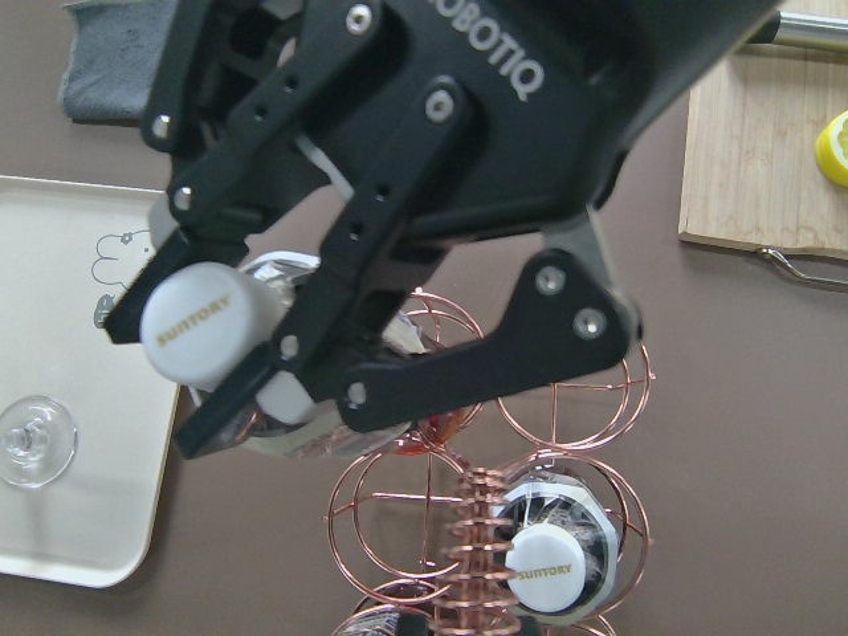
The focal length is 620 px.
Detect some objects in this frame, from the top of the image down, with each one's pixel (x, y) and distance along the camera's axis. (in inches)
knife: [783, 28]; 19.0 in
gray towel: [118, 45]; 21.3 in
yellow lemon: [832, 143]; 18.3 in
wooden cutting board: [753, 179]; 19.0 in
white tray: [65, 248]; 20.1 in
clear wine glass: [37, 435]; 18.7 in
copper wire rack: [455, 579]; 13.9 in

